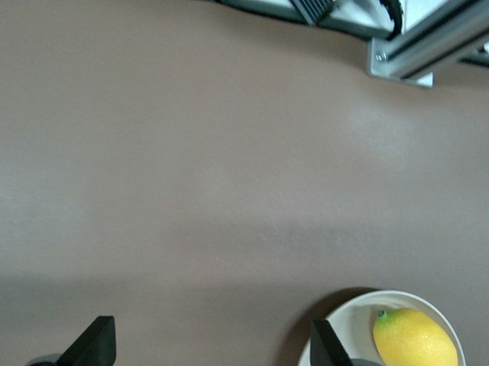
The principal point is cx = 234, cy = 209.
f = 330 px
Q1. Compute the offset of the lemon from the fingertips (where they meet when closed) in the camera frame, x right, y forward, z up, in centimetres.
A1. (17.1, 12.6, -6.2)

